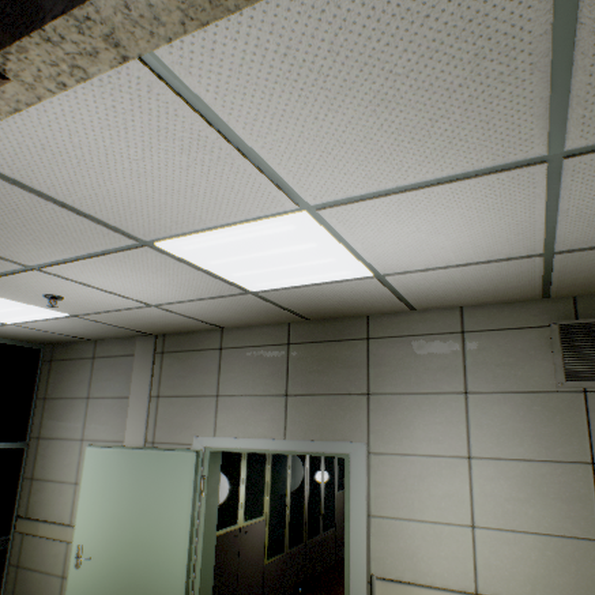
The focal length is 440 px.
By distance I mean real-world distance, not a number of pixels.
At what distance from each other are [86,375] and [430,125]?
5284 mm

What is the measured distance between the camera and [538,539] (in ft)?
9.26

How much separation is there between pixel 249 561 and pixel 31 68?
17.6 feet

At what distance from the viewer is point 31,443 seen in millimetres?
5658

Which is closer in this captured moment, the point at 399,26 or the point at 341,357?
the point at 399,26

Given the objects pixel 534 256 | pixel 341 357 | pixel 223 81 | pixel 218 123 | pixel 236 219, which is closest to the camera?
pixel 223 81

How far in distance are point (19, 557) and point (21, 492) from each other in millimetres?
735

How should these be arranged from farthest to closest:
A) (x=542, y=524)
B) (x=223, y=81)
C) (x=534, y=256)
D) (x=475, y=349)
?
(x=475, y=349) > (x=542, y=524) > (x=534, y=256) > (x=223, y=81)

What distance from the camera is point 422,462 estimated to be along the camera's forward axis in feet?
10.9

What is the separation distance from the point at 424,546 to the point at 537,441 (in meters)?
1.16

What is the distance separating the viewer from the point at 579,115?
4.36 feet

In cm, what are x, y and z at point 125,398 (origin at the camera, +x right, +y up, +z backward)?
(-194, -117, -507)

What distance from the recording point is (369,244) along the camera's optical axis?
2351 millimetres

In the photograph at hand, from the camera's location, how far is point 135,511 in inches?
173

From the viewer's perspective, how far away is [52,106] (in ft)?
4.75

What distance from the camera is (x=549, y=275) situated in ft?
8.99

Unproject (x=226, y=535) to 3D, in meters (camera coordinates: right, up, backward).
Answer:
(-0.77, -2.65, -4.75)

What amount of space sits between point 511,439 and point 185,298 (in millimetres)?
2712

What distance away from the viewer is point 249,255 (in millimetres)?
2578

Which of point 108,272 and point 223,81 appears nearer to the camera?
point 223,81

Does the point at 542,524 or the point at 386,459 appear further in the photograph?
the point at 386,459

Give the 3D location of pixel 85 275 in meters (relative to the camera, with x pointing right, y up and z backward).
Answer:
(-1.42, 0.13, -3.07)

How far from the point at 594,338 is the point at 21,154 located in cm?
347
